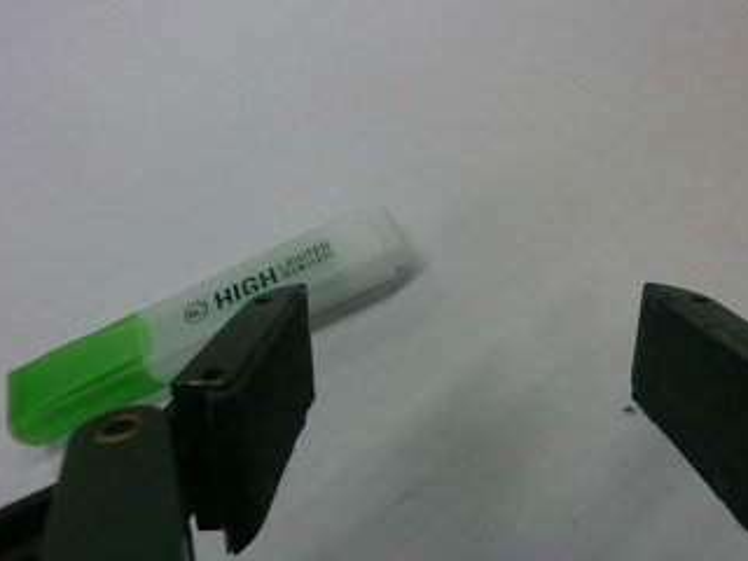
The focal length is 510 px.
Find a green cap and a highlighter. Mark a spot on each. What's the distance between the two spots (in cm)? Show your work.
Green cap: pixel (89, 377), depth ≈ 14.7 cm
Highlighter: pixel (120, 363), depth ≈ 14.7 cm
Gap across the image ≈ 0.9 cm
Depth gap = 14.7 − 14.7 = 0.0 cm
Total distance = √(gap across the image² + depth gap²) = √(0.9² + 0.0²) = 0.9 cm
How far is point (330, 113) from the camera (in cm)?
20.9
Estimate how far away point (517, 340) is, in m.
0.149
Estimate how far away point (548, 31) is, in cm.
22.0
